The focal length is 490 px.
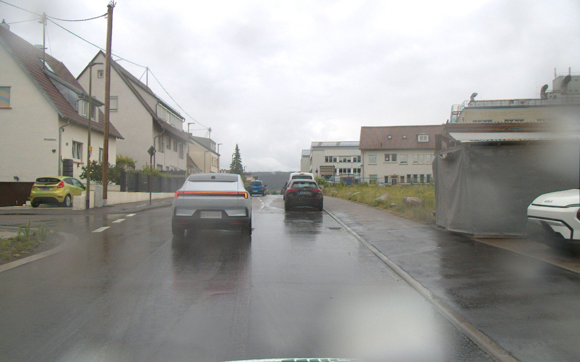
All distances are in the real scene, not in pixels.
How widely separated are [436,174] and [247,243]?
5888 mm

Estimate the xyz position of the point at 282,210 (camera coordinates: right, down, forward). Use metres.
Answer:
(-0.57, 1.43, 22.34)

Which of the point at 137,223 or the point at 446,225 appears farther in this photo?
the point at 137,223

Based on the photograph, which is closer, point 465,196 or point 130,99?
point 465,196

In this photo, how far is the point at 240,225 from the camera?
11.4m

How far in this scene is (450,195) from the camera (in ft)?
40.7

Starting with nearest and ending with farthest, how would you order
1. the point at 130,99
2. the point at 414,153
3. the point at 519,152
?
the point at 519,152
the point at 130,99
the point at 414,153

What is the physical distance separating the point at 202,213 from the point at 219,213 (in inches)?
15.4

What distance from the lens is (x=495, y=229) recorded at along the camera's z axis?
10834 millimetres

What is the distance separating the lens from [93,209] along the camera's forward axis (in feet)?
71.2

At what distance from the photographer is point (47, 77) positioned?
30562 millimetres

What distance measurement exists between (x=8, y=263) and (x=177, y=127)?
4982cm

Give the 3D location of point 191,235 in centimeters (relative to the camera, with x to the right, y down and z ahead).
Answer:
(-237, 125, 1118)

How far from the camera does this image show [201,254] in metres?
11.0

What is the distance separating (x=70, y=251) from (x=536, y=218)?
353 inches

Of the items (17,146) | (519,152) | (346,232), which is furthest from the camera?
(17,146)

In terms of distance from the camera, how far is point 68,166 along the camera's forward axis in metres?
28.2

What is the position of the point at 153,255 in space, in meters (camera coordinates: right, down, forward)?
(-2.65, 1.38, 9.15)

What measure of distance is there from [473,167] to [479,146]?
68cm

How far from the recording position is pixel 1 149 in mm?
27551

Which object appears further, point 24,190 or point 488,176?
point 24,190

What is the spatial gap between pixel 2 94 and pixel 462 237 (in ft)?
88.0

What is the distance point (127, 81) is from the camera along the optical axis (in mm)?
47486
